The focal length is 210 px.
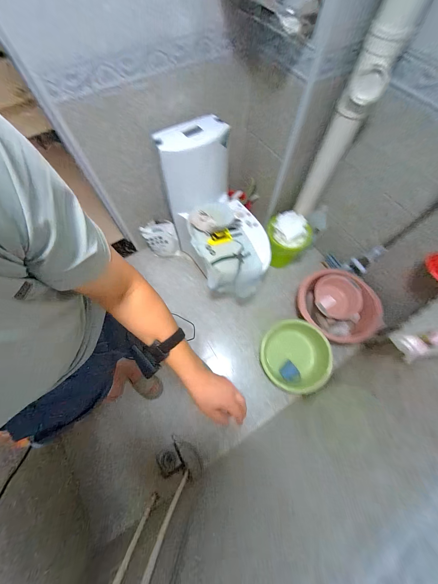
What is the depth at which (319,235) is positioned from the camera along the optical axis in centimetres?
132.3

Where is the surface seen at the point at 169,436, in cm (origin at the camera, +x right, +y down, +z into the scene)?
(-24.8, 72.5, 105.7)

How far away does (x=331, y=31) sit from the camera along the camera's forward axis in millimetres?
729

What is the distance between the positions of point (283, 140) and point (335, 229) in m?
0.573

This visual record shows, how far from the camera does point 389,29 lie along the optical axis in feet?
2.172

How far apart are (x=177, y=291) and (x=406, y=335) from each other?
3.619ft

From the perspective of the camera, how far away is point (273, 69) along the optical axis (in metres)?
0.947

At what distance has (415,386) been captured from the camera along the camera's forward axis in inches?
33.95

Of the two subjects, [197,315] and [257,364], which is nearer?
[257,364]

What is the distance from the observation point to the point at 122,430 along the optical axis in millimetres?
1043

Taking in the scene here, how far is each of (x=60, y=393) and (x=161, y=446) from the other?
799 mm

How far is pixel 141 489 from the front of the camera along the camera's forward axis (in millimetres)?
929

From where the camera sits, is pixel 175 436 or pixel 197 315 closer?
pixel 175 436

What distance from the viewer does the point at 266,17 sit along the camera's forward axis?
0.795 m

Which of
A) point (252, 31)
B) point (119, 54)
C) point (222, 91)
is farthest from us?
point (222, 91)

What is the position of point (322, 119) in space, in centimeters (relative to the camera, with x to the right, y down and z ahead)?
(45.3, -75.1, 91.6)

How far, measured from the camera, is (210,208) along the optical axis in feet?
3.743

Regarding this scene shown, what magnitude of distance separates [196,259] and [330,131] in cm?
94.4

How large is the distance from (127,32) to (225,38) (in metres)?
0.423

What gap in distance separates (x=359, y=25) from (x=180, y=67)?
0.695 m

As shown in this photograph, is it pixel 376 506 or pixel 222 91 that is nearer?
pixel 376 506

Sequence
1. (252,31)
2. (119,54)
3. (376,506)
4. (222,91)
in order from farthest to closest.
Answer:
(222,91)
(252,31)
(119,54)
(376,506)

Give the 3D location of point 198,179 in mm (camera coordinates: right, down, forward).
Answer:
(-104, -574, 1070)
